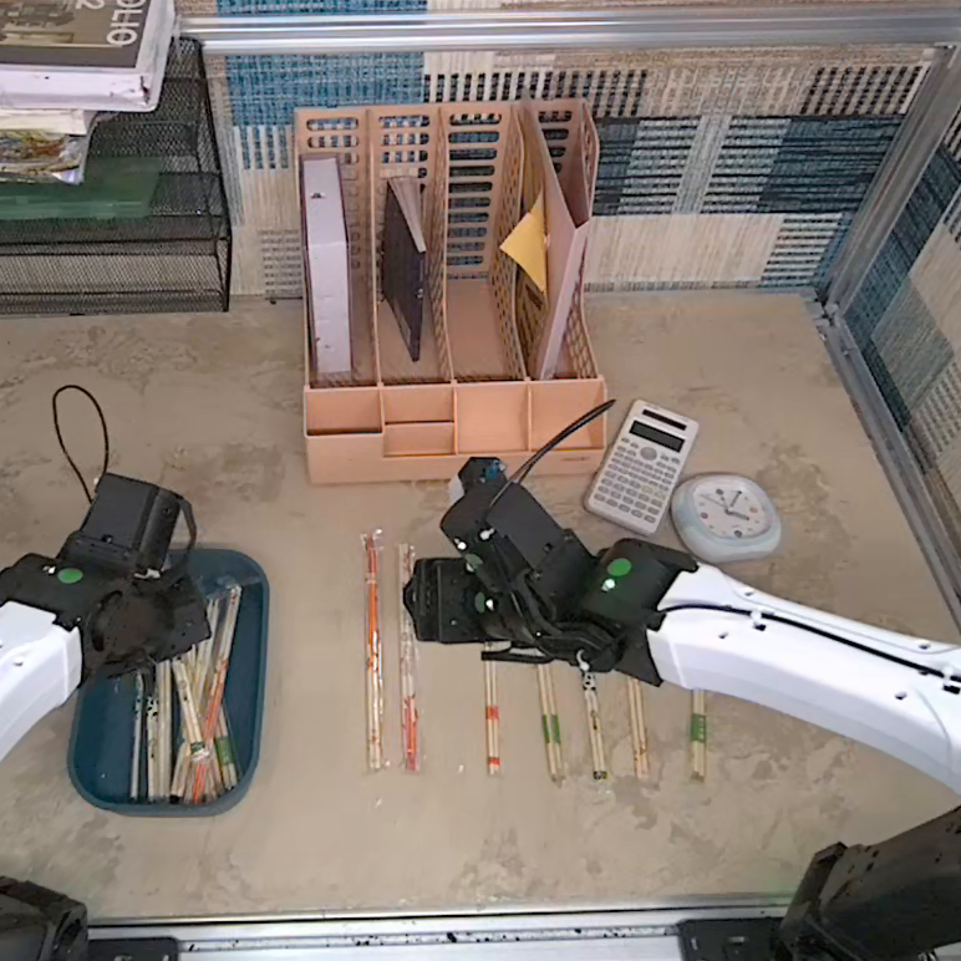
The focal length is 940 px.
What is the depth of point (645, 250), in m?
1.236
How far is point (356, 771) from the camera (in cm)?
86.4
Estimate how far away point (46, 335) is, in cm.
121.9
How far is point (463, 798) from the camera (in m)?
0.850
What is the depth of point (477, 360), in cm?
117.5
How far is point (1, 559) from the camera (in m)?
1.012
